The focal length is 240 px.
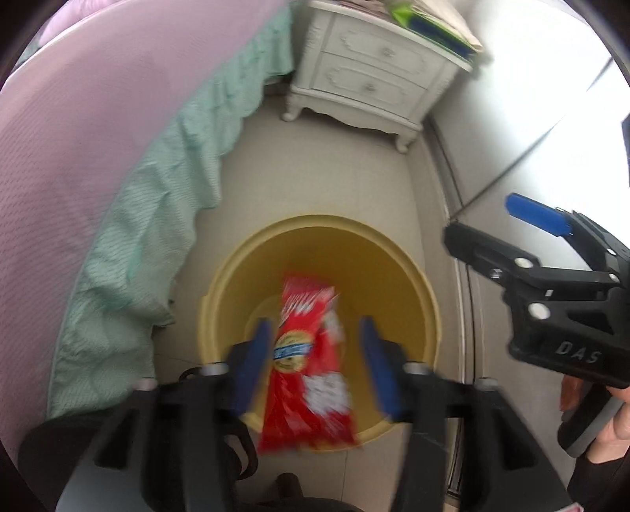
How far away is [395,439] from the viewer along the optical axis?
0.459m

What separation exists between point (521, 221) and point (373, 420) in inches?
18.46

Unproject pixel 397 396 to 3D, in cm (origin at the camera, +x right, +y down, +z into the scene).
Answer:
(2.6, 4.3, 6.7)

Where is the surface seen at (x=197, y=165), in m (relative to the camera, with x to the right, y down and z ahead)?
(-0.189, -0.154, 0.327)

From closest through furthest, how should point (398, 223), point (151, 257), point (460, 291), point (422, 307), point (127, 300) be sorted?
point (127, 300) → point (151, 257) → point (422, 307) → point (460, 291) → point (398, 223)

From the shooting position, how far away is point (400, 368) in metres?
0.077

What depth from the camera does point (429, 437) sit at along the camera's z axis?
46 mm

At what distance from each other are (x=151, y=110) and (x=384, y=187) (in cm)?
70.1

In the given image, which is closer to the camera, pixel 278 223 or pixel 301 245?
pixel 278 223

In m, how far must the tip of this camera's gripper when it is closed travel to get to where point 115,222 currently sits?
0.209

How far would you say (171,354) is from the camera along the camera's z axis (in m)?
0.420

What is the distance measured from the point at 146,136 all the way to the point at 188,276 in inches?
14.59

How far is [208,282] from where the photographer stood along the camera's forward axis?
49.8 centimetres

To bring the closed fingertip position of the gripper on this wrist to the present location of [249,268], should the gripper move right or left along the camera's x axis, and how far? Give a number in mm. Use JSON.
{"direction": "left", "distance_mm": 85}

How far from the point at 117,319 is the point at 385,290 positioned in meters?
0.376

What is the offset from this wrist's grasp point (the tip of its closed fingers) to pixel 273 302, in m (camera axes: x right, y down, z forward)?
(-0.083, 0.040, 0.321)

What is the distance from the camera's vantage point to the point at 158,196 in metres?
0.238

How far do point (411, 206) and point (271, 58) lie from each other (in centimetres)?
63.5

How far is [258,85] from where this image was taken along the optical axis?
0.474 m

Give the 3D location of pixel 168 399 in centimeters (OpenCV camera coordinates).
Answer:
(-5.0, 4.6, 6.1)

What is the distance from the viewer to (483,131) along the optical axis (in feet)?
1.556

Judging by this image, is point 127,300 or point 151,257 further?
point 151,257

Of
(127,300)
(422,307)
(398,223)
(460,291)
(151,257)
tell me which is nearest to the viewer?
(127,300)

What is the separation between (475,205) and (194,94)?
2.086ft

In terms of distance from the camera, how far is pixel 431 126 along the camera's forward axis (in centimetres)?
71.9

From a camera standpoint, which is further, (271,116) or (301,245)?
(271,116)

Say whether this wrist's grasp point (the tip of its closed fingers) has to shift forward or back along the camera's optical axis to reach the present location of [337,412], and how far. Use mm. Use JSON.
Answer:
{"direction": "back", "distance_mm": 50}
